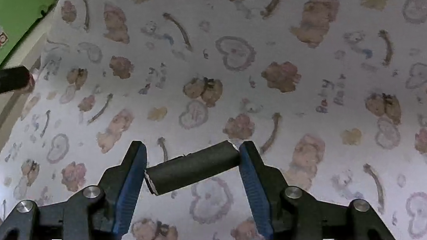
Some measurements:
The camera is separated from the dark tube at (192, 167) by 10.9 cm.
